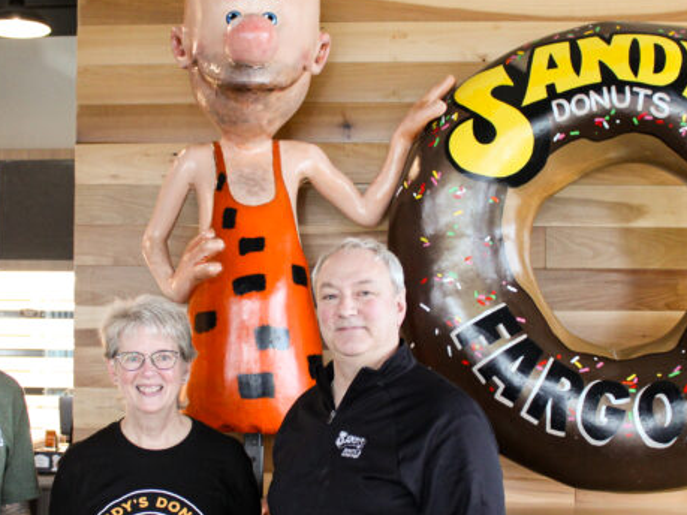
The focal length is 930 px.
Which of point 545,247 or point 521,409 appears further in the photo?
point 545,247

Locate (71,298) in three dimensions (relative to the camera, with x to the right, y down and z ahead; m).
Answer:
(-1.55, 0.23, 5.21)

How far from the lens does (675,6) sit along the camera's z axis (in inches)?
90.5

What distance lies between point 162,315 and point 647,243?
129 centimetres

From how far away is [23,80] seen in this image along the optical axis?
221 inches

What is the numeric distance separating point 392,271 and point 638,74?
0.86 meters

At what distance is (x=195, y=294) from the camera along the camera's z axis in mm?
1918

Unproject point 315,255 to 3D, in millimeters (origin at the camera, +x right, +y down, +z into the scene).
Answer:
(-68, -5, 2201)

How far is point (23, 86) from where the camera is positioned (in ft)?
18.4

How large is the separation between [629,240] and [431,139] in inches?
23.5

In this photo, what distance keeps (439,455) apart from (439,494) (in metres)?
0.05

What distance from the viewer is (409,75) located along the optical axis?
225 centimetres

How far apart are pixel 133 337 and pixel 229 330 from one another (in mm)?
497

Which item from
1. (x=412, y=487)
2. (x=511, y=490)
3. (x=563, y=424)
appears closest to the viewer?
(x=412, y=487)

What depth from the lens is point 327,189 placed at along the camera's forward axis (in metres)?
2.05

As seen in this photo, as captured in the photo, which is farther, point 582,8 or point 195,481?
point 582,8

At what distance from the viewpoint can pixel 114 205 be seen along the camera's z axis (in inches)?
87.5

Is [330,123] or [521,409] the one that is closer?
[521,409]

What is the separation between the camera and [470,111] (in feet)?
6.30

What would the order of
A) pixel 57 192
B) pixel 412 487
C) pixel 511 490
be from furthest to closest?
pixel 57 192 > pixel 511 490 > pixel 412 487

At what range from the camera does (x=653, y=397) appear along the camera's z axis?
5.94 feet

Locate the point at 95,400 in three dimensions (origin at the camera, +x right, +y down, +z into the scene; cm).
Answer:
(-59, 34, 217)

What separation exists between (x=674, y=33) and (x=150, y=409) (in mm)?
1313
